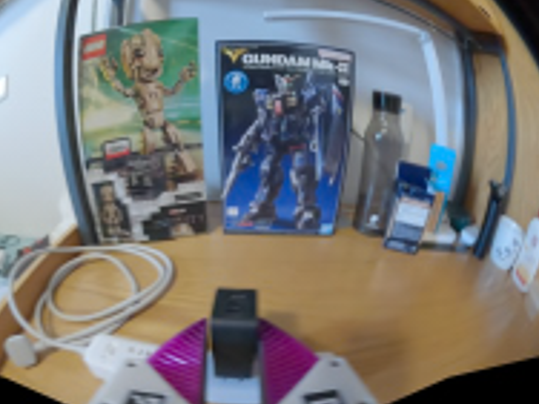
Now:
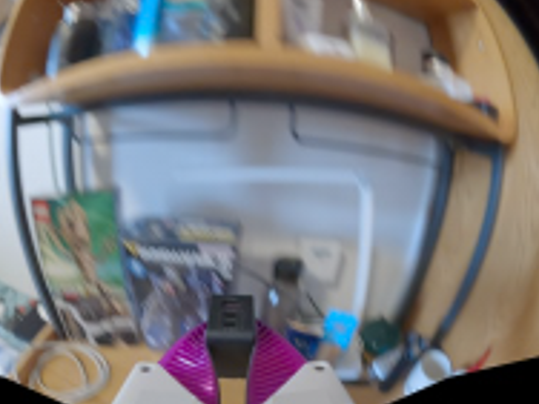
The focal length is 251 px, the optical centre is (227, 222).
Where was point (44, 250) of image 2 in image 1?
[90, 97]
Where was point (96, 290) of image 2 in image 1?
[160, 140]
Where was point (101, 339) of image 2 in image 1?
[155, 227]
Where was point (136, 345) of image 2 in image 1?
[205, 230]
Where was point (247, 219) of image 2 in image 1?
hidden
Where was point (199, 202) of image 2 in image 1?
hidden
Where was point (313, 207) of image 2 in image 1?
[380, 74]
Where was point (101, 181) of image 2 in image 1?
hidden
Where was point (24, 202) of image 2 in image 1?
[74, 37]
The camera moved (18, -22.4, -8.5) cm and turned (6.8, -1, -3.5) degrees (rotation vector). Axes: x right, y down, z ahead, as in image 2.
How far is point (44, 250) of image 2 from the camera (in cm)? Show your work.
In image 1: (90, 97)
Lens distortion: too large to triangulate
Depth ≈ 40.9 cm
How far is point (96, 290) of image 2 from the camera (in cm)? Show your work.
In image 1: (160, 140)
Lens distortion: too large to triangulate
Depth ≈ 44.9 cm
